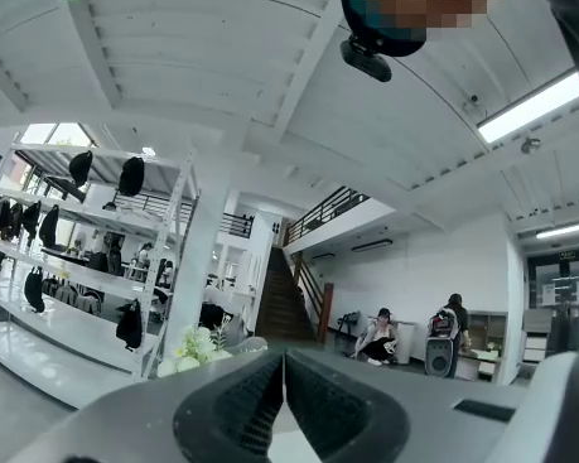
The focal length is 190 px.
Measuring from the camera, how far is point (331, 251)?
17.401 feet

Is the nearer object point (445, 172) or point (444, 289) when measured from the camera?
point (445, 172)

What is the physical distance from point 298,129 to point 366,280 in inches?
145.51

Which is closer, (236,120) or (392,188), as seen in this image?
(236,120)

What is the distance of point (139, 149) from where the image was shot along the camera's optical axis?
4.67 metres

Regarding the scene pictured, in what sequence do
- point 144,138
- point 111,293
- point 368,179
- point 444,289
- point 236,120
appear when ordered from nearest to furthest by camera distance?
point 111,293, point 236,120, point 368,179, point 444,289, point 144,138

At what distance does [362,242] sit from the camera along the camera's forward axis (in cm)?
440.6

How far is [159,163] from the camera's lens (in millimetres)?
1079

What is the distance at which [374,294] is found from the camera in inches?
157.24

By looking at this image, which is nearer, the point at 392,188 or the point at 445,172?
the point at 445,172

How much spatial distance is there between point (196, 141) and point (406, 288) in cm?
552.8

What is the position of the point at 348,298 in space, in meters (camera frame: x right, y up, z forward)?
(1.543, -1.699, 4.592)

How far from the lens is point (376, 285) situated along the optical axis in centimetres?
402.7

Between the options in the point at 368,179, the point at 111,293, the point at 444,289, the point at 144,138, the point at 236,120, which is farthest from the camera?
the point at 144,138

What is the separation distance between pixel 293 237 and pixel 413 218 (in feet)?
11.04

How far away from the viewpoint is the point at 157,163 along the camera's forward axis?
1075mm

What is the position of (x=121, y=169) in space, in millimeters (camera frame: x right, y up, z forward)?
(-1304, 527, 1179)

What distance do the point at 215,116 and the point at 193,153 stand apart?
1.00 metres

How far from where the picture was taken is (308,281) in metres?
4.71

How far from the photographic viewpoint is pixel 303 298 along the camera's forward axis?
4584 millimetres

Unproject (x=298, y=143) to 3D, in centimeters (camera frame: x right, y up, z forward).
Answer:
(10.6, 102.2, 212.7)

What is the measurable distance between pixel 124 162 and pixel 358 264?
4.87 m

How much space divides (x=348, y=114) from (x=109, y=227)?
8.256 feet
